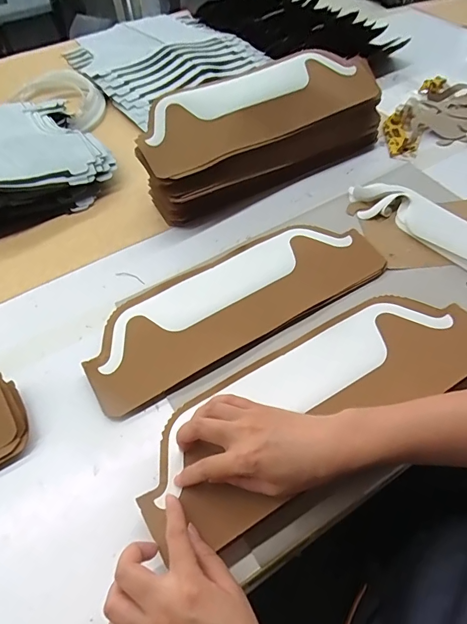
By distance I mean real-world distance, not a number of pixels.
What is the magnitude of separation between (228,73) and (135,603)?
91.6 cm

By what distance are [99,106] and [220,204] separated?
41.6 centimetres

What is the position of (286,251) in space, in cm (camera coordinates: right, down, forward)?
(7.4, -8.6, 55.4)

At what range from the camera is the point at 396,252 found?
0.567 meters

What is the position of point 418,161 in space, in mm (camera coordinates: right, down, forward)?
(323, -262, 683)

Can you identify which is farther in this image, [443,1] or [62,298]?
[443,1]

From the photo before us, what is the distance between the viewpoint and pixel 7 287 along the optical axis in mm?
559

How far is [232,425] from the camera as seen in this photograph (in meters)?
0.352

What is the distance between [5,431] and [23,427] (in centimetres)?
1.7

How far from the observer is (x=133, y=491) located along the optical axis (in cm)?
40.2

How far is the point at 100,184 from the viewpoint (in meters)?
0.658

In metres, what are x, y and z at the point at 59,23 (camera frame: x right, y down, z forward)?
(-0.855, -1.409, 1.924)

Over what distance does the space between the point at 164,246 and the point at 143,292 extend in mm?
97

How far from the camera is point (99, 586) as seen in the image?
0.354m

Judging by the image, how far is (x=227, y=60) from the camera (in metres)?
0.864

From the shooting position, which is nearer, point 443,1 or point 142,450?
point 142,450

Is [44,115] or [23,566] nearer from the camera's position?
[23,566]

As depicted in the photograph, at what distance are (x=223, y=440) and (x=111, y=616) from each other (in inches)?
5.91

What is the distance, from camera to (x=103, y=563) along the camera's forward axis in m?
0.365

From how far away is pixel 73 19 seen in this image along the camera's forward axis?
1698 millimetres

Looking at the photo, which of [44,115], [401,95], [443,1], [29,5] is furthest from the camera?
[29,5]

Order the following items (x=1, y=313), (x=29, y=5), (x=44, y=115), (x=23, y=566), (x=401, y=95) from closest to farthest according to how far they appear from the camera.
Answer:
(x=23, y=566)
(x=1, y=313)
(x=44, y=115)
(x=401, y=95)
(x=29, y=5)

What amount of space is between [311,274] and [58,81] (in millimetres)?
726
